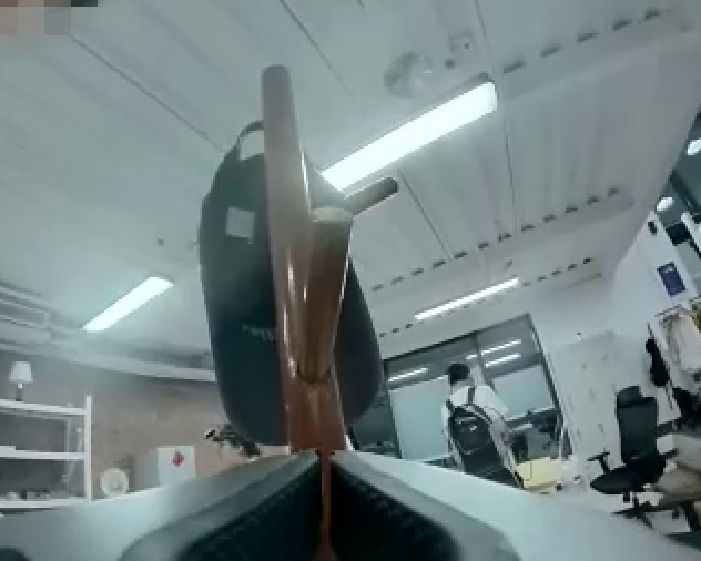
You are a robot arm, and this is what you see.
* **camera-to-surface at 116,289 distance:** 2.72 meters
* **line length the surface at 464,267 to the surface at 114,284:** 3.48 meters
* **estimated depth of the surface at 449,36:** 1.36 meters
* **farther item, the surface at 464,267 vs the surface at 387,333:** the surface at 387,333
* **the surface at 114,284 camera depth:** 2.64 meters
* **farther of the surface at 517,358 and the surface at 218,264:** the surface at 517,358
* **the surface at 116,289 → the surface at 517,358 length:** 5.28 meters
